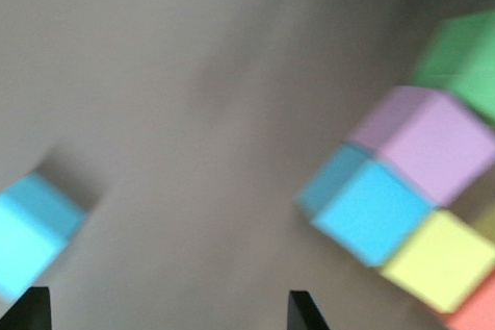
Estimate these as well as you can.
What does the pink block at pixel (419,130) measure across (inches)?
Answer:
Approximately 2.4 inches.
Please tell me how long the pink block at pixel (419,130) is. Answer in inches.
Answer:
Approximately 3.5 inches.
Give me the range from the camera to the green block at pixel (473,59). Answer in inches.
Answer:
Approximately 10.4 inches.
